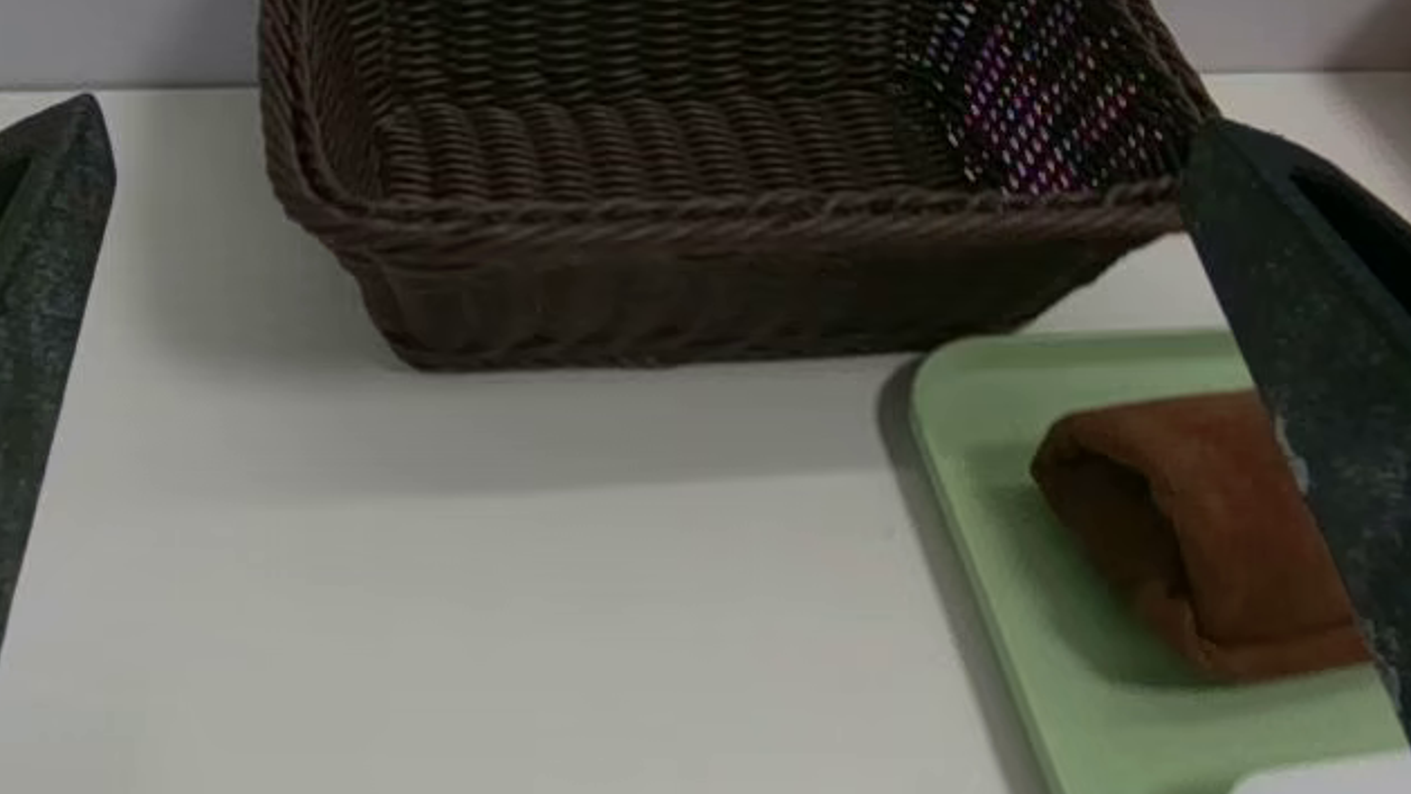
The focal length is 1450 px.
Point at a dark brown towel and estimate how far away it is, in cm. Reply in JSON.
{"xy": [1167, 474], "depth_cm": 39.3}
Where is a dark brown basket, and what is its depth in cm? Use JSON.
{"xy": [718, 104], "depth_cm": 58.2}
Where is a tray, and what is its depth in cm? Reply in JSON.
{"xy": [1147, 732], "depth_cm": 39.8}
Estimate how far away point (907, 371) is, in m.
0.498
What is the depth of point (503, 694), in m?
0.399
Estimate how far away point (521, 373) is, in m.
0.487
